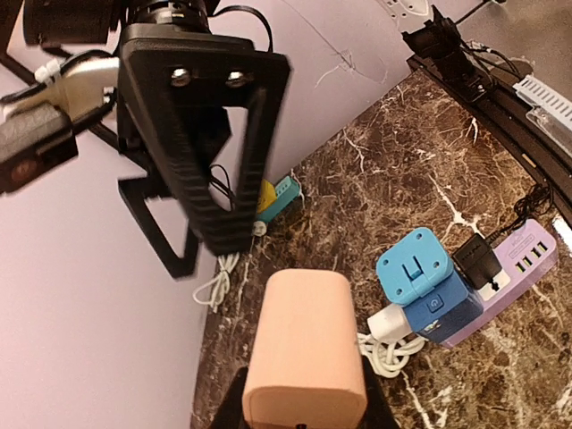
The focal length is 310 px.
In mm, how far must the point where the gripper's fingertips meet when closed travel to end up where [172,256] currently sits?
116

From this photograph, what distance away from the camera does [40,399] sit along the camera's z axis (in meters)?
0.363

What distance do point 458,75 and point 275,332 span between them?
1.878 feet

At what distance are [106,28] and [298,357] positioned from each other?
19.4cm

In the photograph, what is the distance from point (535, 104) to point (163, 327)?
0.831 metres

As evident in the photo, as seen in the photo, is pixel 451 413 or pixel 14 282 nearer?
pixel 451 413

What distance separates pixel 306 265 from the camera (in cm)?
53.8

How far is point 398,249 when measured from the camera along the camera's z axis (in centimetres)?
26.8

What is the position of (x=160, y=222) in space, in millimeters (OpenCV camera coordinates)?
(-318, 17, 785)

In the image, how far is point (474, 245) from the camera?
0.772ft

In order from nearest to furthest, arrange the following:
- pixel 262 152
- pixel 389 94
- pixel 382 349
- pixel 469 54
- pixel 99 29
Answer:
pixel 262 152 < pixel 99 29 < pixel 382 349 < pixel 469 54 < pixel 389 94

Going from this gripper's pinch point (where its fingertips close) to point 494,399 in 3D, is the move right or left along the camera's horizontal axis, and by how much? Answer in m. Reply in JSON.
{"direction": "right", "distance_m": 0.200}

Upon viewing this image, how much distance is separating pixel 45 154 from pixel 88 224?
0.637 metres

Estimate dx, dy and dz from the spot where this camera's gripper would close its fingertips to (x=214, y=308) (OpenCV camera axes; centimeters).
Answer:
(-14.9, 15.7, 57.1)

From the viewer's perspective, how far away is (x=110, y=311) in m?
0.573

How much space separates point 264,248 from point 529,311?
541 mm

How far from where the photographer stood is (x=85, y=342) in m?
0.493

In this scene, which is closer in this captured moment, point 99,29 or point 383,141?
point 99,29

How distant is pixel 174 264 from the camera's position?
0.594 feet

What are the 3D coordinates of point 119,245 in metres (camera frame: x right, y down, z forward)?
(-0.390, 0.073, 0.680)

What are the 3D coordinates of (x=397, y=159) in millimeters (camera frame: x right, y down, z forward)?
(207, -98, 503)

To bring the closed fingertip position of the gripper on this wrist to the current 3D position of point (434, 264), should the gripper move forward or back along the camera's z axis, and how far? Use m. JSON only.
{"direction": "forward", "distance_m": 0.138}

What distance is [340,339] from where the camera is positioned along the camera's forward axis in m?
0.065

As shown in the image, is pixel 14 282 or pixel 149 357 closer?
pixel 14 282

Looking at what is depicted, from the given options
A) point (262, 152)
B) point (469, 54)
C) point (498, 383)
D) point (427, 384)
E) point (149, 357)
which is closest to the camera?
point (262, 152)

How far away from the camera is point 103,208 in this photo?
697mm

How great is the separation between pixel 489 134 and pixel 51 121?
491 millimetres
